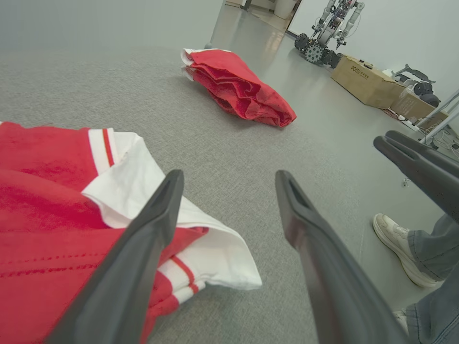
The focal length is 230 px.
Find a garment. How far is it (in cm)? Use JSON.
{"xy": [244, 96], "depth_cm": 28.5}
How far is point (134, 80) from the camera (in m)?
0.285
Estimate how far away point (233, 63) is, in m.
0.303
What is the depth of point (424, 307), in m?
0.494
